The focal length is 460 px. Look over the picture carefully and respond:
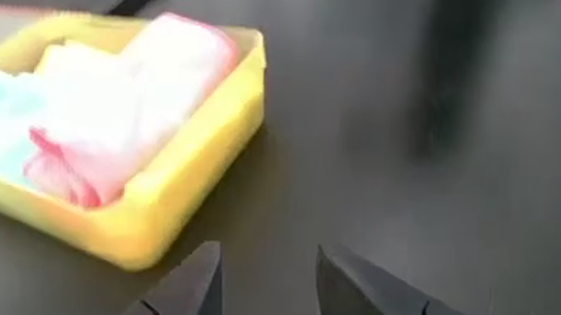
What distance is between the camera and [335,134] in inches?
13.55

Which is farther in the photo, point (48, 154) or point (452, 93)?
point (452, 93)

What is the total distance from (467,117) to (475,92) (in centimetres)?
3.2

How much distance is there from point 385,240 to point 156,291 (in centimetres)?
21.2

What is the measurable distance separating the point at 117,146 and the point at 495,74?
0.944ft

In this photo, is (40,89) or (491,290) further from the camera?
(40,89)

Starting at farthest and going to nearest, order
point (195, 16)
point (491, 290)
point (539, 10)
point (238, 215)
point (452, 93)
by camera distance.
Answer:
point (195, 16)
point (539, 10)
point (452, 93)
point (238, 215)
point (491, 290)

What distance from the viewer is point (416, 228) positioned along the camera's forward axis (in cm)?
27.5

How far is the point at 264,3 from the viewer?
52.9cm

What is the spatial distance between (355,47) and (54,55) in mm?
279

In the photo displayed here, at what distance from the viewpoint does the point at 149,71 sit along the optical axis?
316 millimetres

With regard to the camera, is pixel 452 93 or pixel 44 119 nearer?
pixel 44 119

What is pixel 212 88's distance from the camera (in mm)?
318

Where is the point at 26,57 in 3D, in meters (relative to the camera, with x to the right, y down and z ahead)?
(-0.239, -0.095, 0.410)

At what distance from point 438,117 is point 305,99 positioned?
0.102 meters

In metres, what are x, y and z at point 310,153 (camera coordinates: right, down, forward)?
(0.020, -0.003, 0.333)

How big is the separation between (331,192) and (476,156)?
0.319 feet

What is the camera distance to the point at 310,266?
10.31 inches

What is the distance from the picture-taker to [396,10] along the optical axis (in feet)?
1.545

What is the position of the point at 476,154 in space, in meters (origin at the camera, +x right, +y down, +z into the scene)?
(0.126, -0.001, 0.313)

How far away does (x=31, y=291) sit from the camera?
27.0 centimetres

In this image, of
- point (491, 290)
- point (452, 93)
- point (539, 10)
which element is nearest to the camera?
point (491, 290)

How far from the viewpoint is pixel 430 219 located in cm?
27.8
